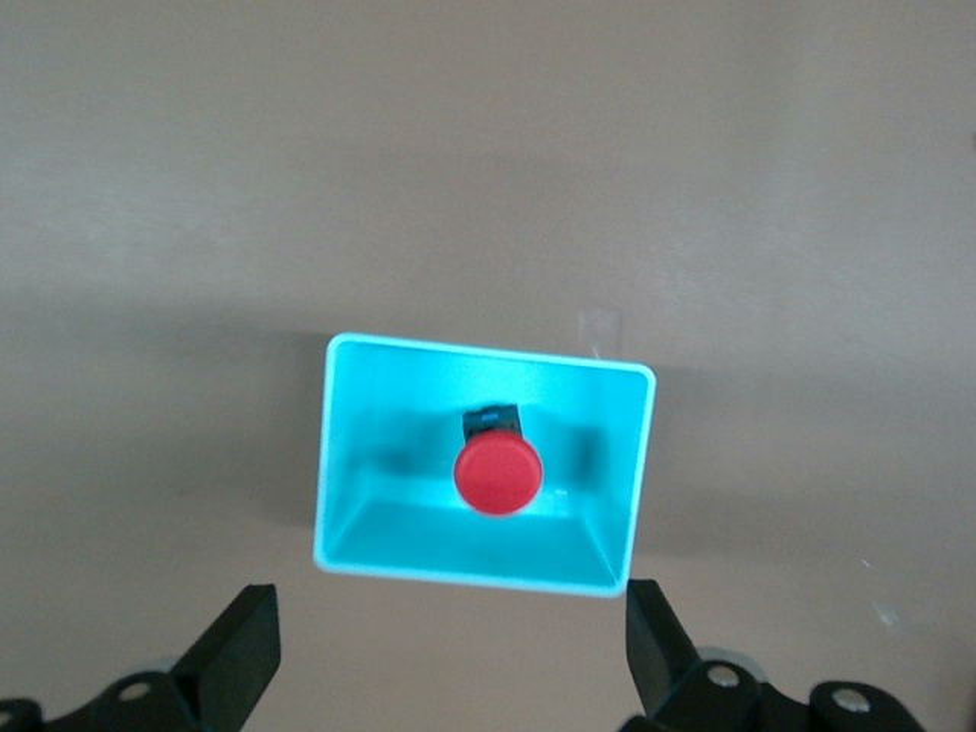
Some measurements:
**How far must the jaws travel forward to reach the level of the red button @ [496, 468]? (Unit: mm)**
90 mm

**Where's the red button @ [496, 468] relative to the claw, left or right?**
Right

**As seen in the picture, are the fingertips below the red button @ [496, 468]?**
Yes

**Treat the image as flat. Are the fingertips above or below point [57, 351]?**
Below

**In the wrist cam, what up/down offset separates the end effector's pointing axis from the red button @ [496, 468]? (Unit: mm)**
Up by 13 mm

